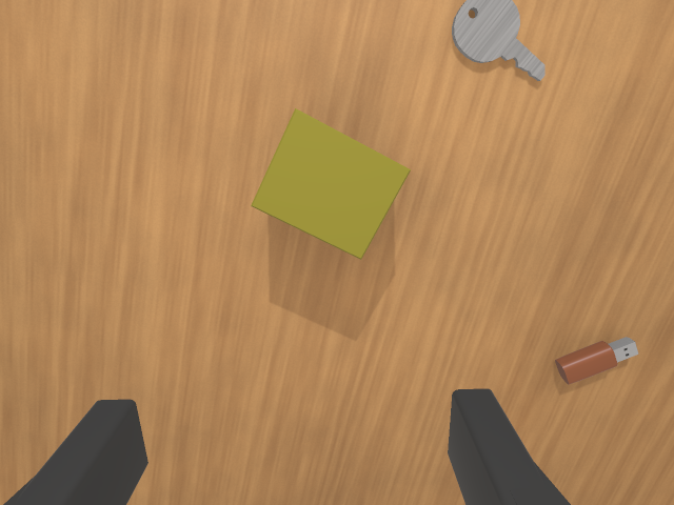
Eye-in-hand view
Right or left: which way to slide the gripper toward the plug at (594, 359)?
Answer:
right
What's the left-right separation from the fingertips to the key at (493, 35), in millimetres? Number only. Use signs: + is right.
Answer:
78
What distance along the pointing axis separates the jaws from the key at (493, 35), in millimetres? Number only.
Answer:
111
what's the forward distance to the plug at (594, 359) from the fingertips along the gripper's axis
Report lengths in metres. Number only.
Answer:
0.102
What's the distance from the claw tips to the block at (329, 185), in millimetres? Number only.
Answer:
85
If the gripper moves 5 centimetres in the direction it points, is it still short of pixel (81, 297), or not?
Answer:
Yes
